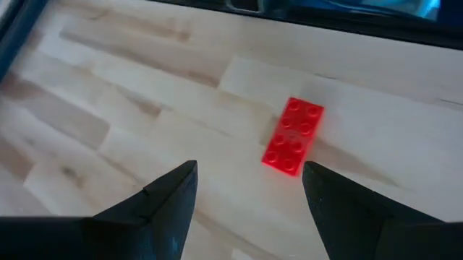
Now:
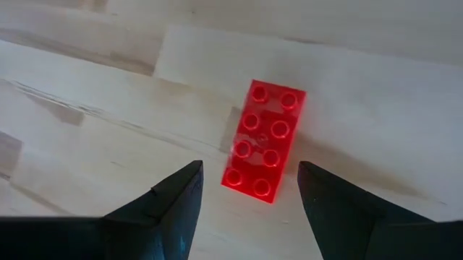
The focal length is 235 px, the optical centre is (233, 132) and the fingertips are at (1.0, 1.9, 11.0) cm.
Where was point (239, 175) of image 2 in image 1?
[275, 155]
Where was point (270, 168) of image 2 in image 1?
[296, 153]
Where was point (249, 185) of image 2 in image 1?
[280, 163]
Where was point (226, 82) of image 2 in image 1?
[269, 97]
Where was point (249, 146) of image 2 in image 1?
[284, 137]
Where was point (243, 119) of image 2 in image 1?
[281, 120]
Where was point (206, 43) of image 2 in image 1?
[259, 71]
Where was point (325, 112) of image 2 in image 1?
[337, 123]
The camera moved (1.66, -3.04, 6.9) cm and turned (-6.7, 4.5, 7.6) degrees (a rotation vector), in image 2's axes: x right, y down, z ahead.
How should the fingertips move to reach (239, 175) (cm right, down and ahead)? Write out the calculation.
Same point in image 1: (275, 155)
Lens distortion: small
Corrected for the turn = (275, 155) rotated by (6.7, -4.5, -7.6) degrees = (257, 123)
Parallax in y = 123 - 175 = -52 px
Pixels from centre = 123 - 132 = -9 px
Depth = (focal length * move down - pixels from centre * move ahead) / parallax = (235 * (-3.04) - (-9) * 6.9) / (-52) = (-714.4 - (-62.1)) / (-52) = -652.3 / (-52) = 12.5 cm
Right of the camera = (x - centre x) * depth / focal length = (239 - 233) * 12.5 / 235 = 0.3 cm
Down from the camera = (y - centre y) * depth / focal length = (175 - 132) * 12.5 / 235 = 2.3 cm
Offset = (right, down, depth) - fingertips = (0.3, 2.3, 12.5) - (1.0, 1.9, 11.0) = (-0.7, 0.4, 1.5) cm
Would the fingertips close on that exact spot? maybe
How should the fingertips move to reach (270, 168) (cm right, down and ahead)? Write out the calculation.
Same point in image 1: (296, 153)
Lens distortion: small
Corrected for the turn = (296, 153) rotated by (6.7, -4.5, -7.6) degrees = (277, 118)
Parallax in y = 118 - 168 = -50 px
Pixels from centre = 118 - 132 = -14 px
Depth = (focal length * move down - pixels from centre * move ahead) / parallax = (235 * (-3.04) - (-14) * 6.9) / (-50) = (-714.4 - (-96.6)) / (-50) = -617.8 / (-50) = 12.4 cm
Right of the camera = (x - centre x) * depth / focal length = (270 - 233) * 12.4 / 235 = 2.0 cm
Down from the camera = (y - centre y) * depth / focal length = (168 - 132) * 12.4 / 235 = 1.9 cm
Offset = (right, down, depth) - fingertips = (2.0, 1.9, 12.4) - (1.0, 1.9, 11.0) = (1.0, 0.0, 1.4) cm
Would the fingertips close on that exact spot? maybe
